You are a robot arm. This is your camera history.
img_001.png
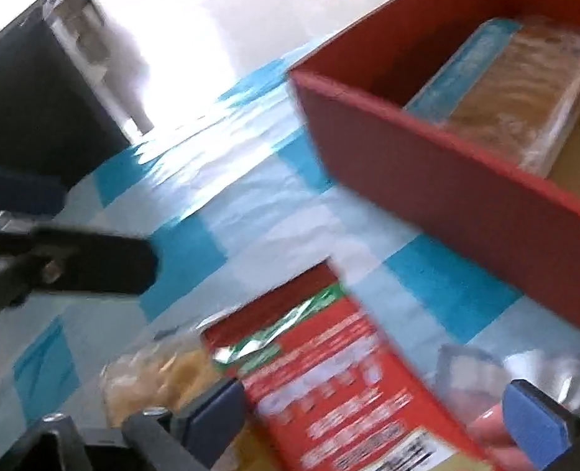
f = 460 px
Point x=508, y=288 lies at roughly 176 mm from the camera.
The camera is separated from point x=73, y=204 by 324 mm.
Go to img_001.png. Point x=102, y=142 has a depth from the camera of 353 mm.
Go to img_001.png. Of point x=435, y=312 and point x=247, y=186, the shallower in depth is point x=435, y=312.
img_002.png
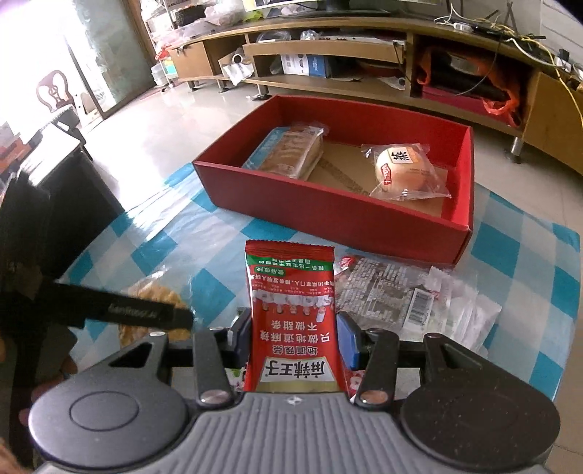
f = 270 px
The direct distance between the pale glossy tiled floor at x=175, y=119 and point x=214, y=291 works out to 1412 mm.
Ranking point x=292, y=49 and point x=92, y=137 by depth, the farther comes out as point x=92, y=137.
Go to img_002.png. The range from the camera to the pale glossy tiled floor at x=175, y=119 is 1275 mm.
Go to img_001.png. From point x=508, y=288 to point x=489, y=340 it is 25 mm.
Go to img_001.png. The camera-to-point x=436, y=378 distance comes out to 166 mm.
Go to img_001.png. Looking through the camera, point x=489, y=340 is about 167 mm away.
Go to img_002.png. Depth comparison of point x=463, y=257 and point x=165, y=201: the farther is point x=165, y=201.
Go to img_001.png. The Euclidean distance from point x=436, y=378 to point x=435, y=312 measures 29 mm.
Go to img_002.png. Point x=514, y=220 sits 245 mm from the camera.
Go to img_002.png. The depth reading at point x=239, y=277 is 260 mm.
